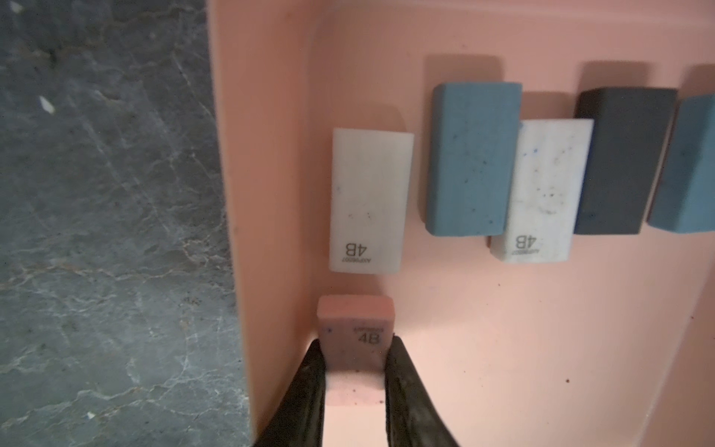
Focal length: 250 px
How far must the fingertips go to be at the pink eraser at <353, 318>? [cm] approx. 2.6 cm
